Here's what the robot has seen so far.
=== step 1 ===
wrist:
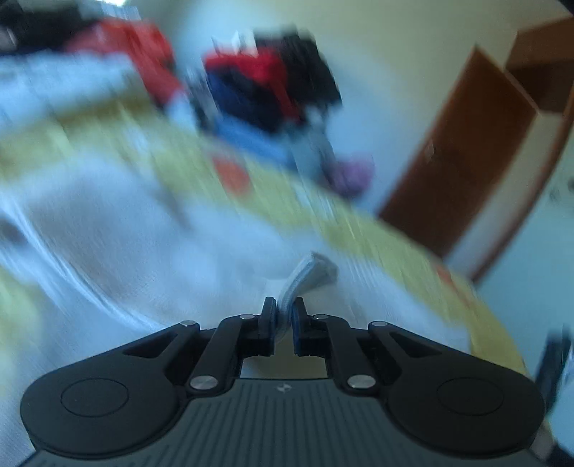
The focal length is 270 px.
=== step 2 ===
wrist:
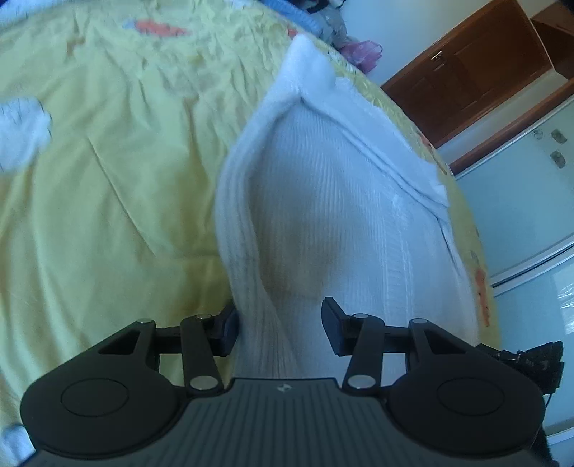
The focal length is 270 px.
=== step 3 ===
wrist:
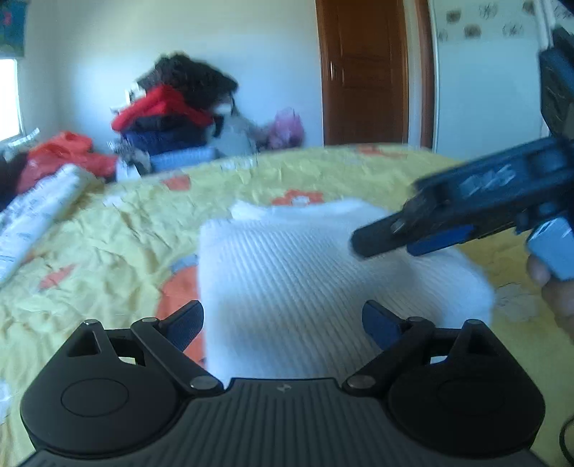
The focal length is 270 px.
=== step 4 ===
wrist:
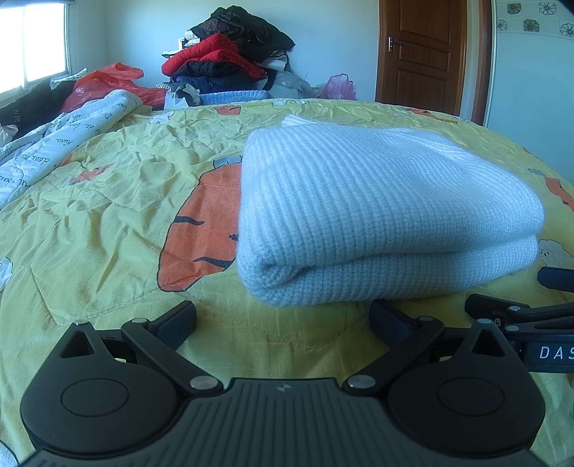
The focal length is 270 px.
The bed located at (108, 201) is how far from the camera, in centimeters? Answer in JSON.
{"result_cm": 24.1}
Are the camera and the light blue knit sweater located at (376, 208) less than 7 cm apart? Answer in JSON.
{"result": false}
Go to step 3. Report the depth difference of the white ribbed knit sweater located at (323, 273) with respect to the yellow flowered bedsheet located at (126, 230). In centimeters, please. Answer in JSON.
{"result_cm": -19.7}
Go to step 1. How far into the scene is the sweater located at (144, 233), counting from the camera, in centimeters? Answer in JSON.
{"result_cm": 20.2}
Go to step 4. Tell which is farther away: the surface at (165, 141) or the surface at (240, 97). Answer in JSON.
{"result": "surface at (240, 97)"}
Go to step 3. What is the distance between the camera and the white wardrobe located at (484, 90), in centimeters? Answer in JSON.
{"result_cm": 80.8}
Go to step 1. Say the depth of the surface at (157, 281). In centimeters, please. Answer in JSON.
{"result_cm": 17.7}
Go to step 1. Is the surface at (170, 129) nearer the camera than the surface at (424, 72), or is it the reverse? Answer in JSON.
{"result": "surface at (170, 129)"}
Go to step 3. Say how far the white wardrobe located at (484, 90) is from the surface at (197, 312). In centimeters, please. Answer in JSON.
{"result_cm": 137.1}
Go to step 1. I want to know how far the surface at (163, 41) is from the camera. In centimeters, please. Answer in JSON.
{"result_cm": 56.7}
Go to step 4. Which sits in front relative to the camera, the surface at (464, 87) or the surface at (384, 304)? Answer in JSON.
{"result": "surface at (384, 304)"}
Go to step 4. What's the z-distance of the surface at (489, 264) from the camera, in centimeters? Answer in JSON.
{"result_cm": 13.8}
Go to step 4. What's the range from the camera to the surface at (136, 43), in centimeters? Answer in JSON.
{"result_cm": 176.1}
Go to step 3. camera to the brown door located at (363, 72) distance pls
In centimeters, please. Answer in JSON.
{"result_cm": 202.0}
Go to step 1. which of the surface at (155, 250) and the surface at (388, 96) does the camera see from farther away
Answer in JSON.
{"result": "surface at (388, 96)"}
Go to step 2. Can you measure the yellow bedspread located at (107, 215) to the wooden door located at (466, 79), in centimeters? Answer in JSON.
{"result_cm": 275.8}
